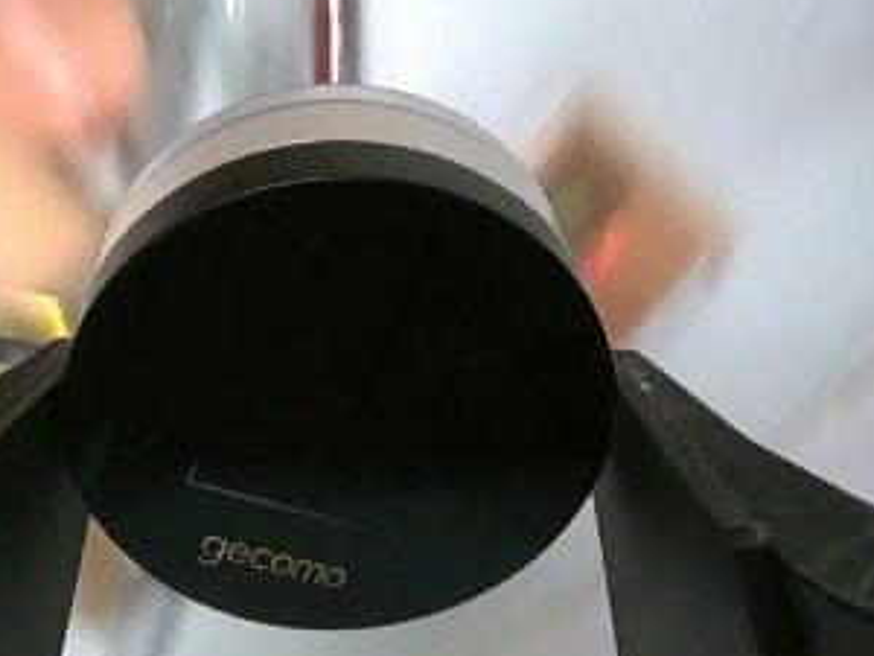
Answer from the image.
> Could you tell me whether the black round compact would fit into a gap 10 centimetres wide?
Yes.
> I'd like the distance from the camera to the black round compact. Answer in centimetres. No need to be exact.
13
